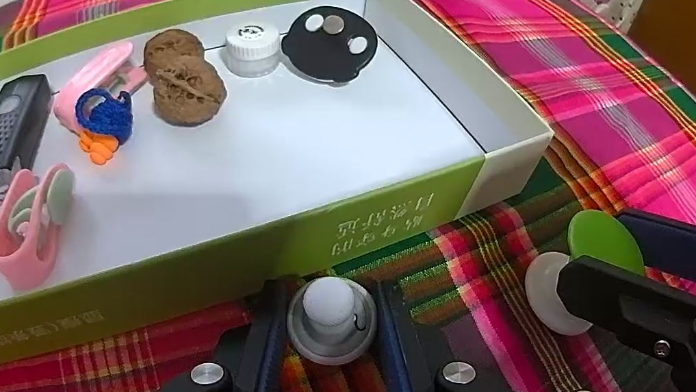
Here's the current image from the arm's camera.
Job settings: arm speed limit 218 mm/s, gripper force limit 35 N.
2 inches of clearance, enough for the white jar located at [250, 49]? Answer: Yep
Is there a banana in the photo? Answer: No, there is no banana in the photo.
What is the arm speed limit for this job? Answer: The arm speed limit is 218 mm/s.
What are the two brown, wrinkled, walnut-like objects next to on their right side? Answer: They are next to a small white container with a ridged lid.
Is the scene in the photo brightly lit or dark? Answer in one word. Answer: Bright.
